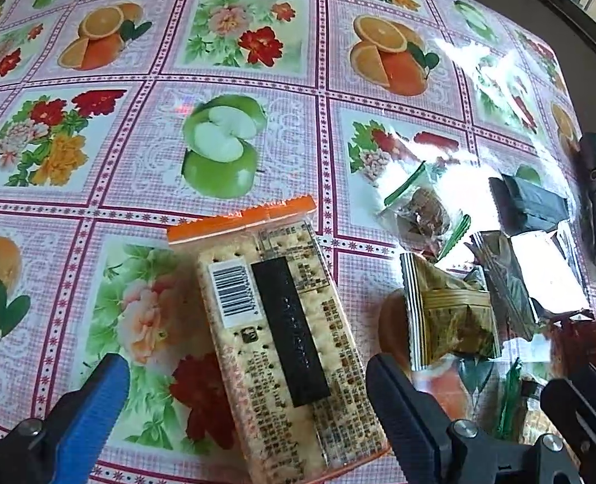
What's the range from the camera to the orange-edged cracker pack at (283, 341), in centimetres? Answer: about 12cm
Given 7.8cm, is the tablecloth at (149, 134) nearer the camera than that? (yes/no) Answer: no
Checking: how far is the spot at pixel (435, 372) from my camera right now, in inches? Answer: about 6in
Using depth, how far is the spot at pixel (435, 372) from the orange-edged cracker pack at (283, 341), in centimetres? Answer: about 8cm
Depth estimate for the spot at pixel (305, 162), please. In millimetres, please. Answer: about 192mm
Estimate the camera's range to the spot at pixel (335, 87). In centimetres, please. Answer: about 23cm
